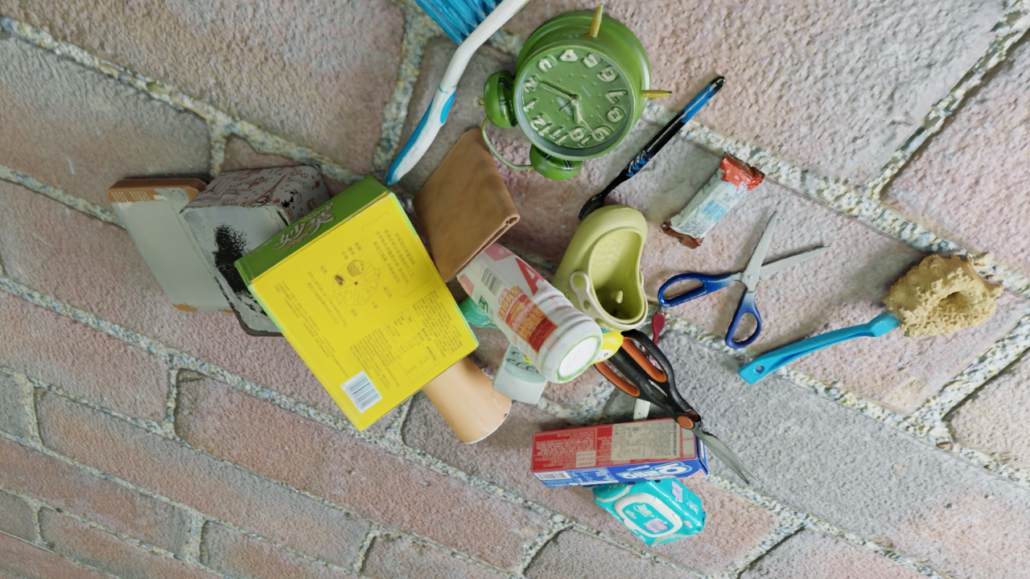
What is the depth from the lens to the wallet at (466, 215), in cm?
69.6
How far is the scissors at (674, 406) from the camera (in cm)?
81.1
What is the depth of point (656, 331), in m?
0.815
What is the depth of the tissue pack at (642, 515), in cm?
94.4
